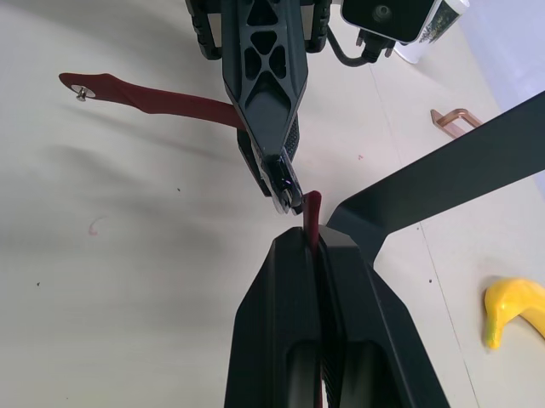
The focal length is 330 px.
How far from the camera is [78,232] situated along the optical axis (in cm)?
15.2

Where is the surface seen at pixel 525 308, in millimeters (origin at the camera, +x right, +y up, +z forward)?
(242, -103, 316)

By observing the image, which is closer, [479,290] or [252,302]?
[252,302]

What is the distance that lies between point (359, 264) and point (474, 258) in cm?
34.0

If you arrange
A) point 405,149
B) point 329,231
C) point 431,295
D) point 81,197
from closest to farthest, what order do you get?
point 329,231
point 81,197
point 431,295
point 405,149

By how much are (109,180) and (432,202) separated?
0.18m

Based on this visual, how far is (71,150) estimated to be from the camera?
0.17 m

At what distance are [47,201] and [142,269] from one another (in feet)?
0.17

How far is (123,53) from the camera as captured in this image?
8.11 inches

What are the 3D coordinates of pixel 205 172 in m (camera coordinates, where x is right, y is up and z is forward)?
(-0.040, 0.018, 0.203)

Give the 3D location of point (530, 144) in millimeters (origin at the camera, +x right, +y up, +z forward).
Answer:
(119, 26, 153)

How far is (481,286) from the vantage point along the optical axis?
0.33 metres

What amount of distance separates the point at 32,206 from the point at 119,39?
0.12 m

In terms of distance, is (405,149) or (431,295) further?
(405,149)

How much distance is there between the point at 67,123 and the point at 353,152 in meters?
0.22

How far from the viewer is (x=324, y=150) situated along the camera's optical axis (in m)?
0.28

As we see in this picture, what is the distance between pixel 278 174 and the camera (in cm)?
10.8

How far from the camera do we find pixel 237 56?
0.11 metres

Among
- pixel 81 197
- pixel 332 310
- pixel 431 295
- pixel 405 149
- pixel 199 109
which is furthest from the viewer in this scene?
pixel 405 149

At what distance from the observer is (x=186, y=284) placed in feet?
0.55

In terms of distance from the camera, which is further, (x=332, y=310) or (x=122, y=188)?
(x=122, y=188)

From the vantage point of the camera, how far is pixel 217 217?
0.20 metres
